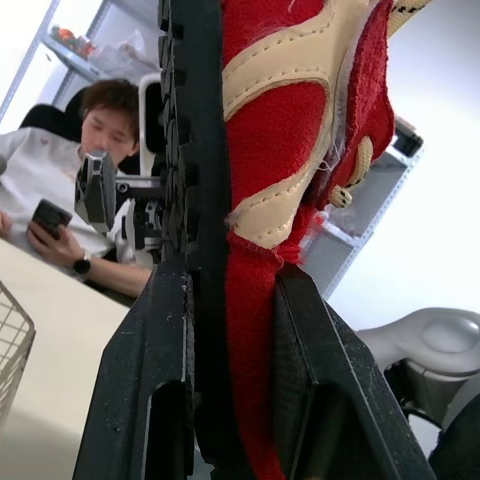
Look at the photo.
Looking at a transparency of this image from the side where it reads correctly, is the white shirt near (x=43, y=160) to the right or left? Left
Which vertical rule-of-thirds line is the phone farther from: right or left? Right
